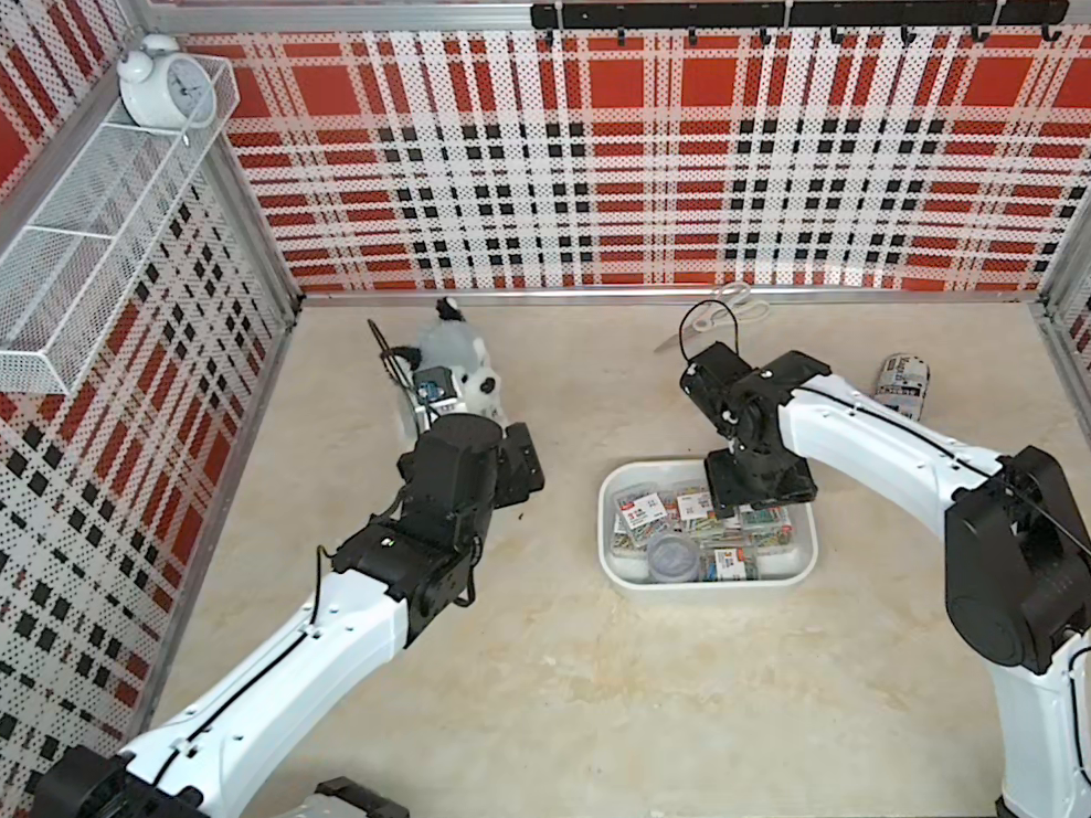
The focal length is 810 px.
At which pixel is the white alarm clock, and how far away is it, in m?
(160, 87), 0.811 m
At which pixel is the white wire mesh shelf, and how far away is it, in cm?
(39, 325), 69.5 cm
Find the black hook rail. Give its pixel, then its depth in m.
(760, 16), 0.904 m
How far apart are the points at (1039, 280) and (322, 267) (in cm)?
111.0
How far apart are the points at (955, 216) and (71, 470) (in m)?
1.152
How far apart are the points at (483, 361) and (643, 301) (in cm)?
44.8
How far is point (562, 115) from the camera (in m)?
1.054
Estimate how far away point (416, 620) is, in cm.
58.6
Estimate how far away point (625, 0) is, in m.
0.913
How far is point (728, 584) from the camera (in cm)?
91.5
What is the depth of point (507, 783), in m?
0.817
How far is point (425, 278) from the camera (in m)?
1.272
